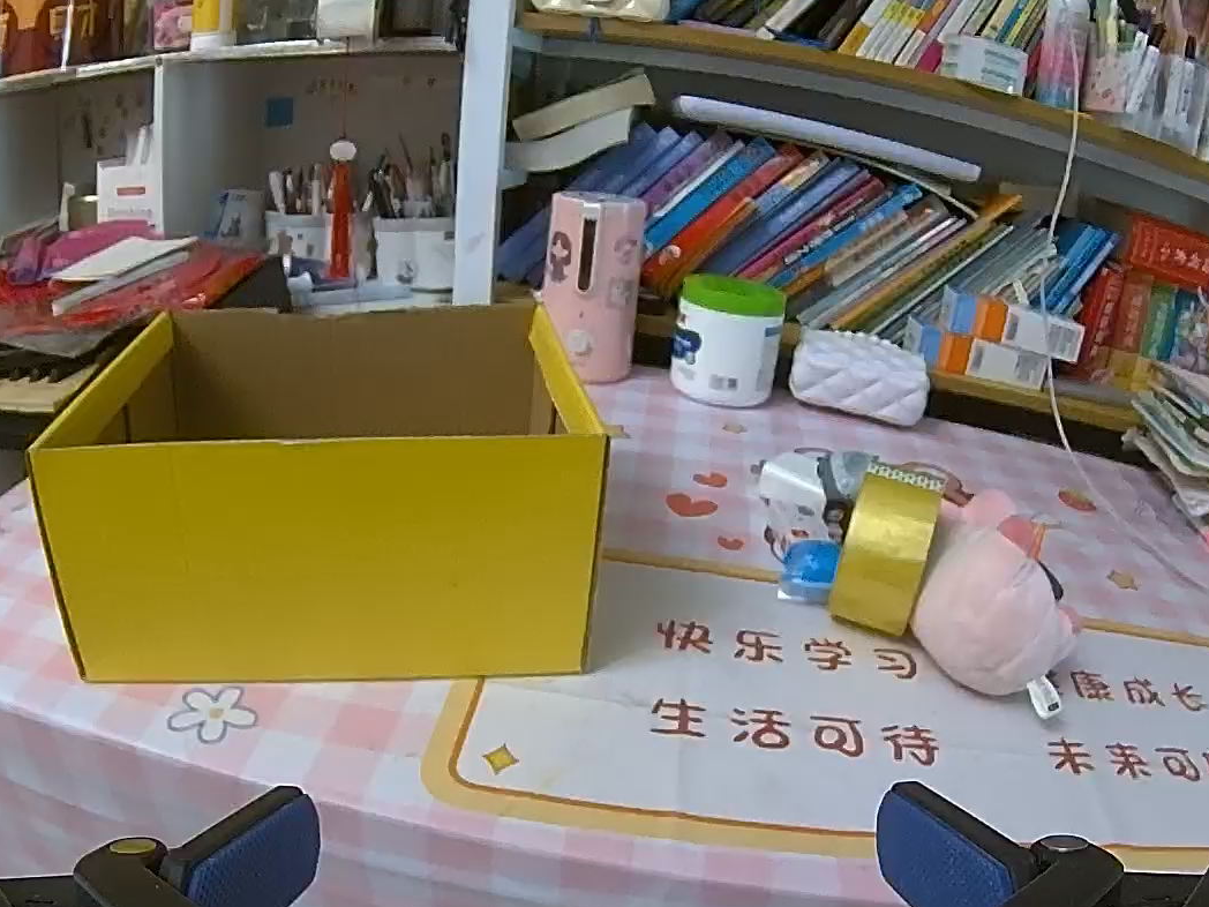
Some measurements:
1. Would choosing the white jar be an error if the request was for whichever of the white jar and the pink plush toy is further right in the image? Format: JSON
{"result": "yes"}
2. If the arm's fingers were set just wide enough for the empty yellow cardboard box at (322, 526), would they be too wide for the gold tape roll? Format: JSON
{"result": "yes"}
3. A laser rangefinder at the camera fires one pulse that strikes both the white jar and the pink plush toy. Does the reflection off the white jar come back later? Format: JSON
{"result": "yes"}
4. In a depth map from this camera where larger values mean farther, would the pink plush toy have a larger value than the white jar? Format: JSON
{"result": "no"}
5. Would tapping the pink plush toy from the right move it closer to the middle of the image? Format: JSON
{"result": "yes"}
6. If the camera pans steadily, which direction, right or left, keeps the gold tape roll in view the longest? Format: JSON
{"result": "right"}
